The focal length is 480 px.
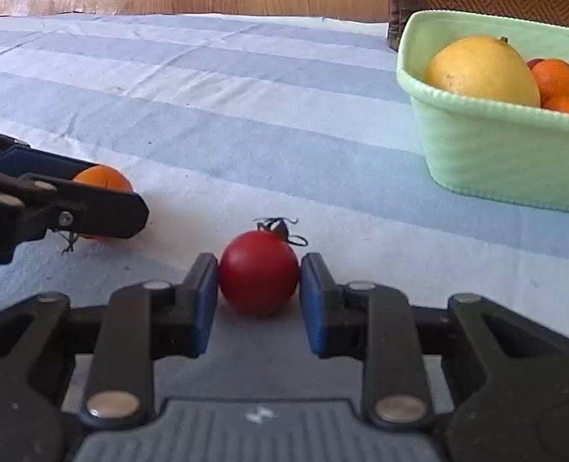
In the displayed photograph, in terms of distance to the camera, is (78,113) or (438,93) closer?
(438,93)

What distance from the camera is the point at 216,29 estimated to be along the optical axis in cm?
46.7

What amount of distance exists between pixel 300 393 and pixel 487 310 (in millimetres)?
73

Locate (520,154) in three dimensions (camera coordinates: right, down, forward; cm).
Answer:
(9.9, -2.8, 18.5)

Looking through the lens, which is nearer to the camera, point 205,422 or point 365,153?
point 205,422

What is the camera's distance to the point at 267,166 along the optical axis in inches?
9.52

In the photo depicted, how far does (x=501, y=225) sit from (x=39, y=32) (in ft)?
1.751

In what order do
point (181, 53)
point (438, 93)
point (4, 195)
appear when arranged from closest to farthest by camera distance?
point (4, 195) < point (438, 93) < point (181, 53)

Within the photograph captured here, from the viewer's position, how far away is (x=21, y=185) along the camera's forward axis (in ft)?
0.438

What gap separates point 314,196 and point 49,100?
22.1 centimetres

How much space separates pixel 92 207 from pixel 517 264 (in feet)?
0.535

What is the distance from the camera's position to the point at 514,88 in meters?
0.197

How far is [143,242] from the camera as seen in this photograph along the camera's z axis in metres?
0.198

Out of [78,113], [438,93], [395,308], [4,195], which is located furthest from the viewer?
[78,113]

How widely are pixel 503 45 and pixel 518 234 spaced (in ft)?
0.294

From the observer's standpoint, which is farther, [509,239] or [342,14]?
[342,14]

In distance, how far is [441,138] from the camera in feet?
0.649

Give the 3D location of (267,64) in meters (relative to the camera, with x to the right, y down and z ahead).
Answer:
(-0.012, -0.128, 0.362)

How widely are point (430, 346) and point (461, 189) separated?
140mm

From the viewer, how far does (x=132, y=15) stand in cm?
56.4

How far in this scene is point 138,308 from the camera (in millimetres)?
86

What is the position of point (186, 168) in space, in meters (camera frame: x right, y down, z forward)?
(-0.049, -0.031, 0.242)

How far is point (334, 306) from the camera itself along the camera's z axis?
103 millimetres
